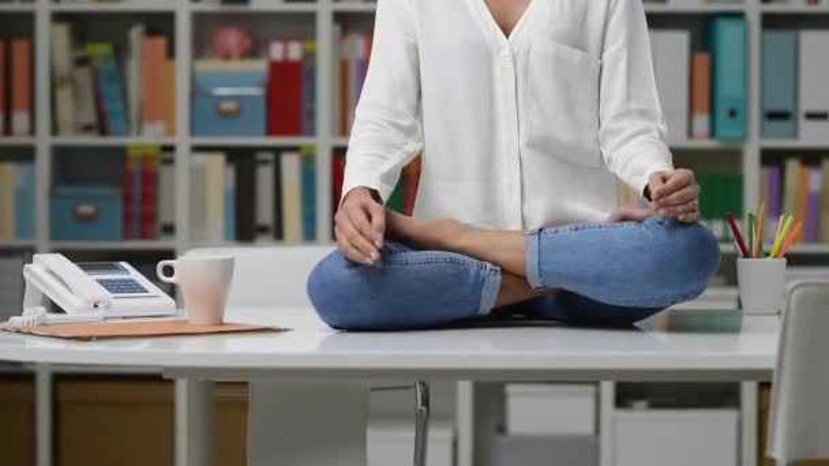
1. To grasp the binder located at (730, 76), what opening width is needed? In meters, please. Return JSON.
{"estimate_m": 0.08}
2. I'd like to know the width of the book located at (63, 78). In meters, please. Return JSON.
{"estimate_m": 0.05}
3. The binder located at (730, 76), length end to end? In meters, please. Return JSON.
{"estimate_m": 0.31}
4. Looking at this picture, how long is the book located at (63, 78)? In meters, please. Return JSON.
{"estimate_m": 0.29}
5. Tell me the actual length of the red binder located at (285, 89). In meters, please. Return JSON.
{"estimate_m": 0.24}
